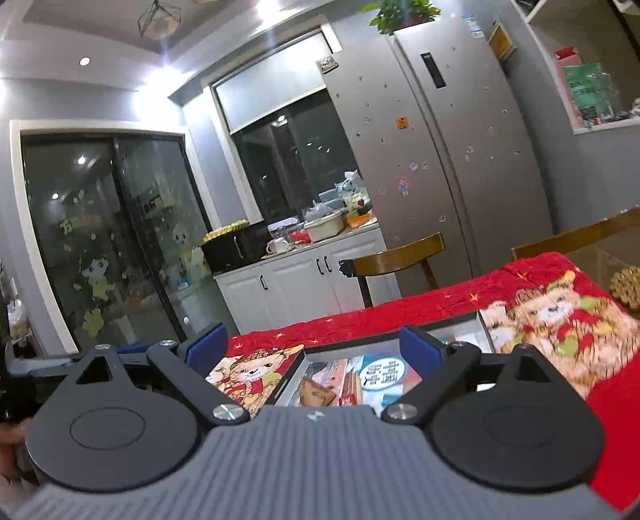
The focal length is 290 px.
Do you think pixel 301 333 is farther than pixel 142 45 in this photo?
No

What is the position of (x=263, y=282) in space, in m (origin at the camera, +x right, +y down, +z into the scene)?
(-0.400, 0.207, 2.184)

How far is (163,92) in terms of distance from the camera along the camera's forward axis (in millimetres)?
2181

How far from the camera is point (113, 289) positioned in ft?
5.050

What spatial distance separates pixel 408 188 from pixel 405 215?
13.7cm

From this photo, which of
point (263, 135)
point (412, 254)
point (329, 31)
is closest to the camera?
point (412, 254)

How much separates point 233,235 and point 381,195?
1.185m

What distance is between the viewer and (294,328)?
0.758 meters

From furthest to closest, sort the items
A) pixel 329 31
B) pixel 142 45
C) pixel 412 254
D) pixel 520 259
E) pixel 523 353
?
1. pixel 329 31
2. pixel 142 45
3. pixel 412 254
4. pixel 520 259
5. pixel 523 353

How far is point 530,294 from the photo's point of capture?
1.455ft

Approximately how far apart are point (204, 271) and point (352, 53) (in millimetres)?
1990

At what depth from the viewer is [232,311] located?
2.361 metres

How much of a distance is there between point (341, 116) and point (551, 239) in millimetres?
1132

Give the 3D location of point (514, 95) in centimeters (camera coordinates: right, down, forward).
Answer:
(105.6, -84.8, 117.0)

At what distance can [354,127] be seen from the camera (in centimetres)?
138.7

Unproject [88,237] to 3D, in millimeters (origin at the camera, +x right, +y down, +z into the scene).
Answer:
(-1402, -103, 1436)

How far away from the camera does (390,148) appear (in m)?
1.369

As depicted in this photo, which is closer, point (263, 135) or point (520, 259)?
point (520, 259)

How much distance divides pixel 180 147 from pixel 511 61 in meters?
2.679

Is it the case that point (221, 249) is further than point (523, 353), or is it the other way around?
point (221, 249)

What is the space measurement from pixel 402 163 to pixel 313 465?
147.4 centimetres

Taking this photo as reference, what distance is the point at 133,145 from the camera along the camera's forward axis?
1897 mm

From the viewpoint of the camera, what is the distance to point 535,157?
1159 mm
